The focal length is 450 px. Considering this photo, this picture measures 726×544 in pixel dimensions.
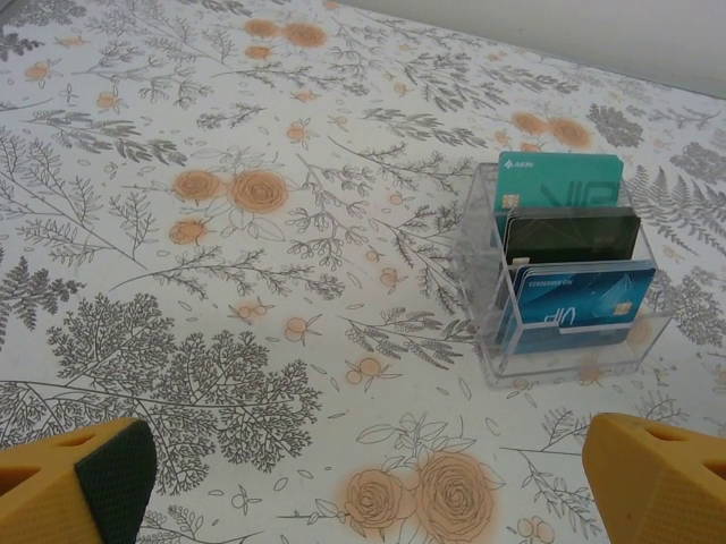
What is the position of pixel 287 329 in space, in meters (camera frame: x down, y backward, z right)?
(0.033, -0.256, -0.040)

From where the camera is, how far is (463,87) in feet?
1.373

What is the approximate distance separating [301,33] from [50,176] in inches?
10.11

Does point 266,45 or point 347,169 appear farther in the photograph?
point 266,45

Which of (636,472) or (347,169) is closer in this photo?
(636,472)

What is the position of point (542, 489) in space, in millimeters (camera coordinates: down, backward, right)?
(114, -233, 97)

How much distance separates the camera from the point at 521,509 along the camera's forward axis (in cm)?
22.6

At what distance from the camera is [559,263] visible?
0.815 ft

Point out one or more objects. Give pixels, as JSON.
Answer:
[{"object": "clear stand", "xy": [489, 341]}]

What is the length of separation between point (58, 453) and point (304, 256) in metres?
0.214

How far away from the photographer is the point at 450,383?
25.6cm

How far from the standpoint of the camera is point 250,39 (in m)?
0.400

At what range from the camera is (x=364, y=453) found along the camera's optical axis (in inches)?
8.92

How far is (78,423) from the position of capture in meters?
0.210

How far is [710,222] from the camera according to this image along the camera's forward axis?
1.240 feet

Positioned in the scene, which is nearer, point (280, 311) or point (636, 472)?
point (636, 472)

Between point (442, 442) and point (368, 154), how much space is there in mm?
215

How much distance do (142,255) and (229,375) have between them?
9.3 cm
